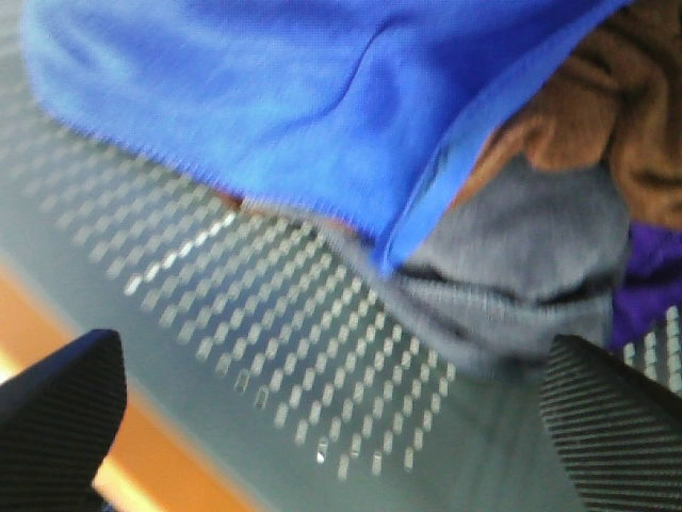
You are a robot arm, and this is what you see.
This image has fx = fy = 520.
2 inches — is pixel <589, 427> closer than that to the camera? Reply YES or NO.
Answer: NO
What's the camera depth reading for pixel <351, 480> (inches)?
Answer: approx. 8.0 inches
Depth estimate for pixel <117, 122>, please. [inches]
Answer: approx. 9.6 inches
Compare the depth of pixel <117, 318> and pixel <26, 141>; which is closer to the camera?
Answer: pixel <117, 318>
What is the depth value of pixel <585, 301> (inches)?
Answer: approx. 8.0 inches
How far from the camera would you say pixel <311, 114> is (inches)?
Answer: approx. 9.2 inches
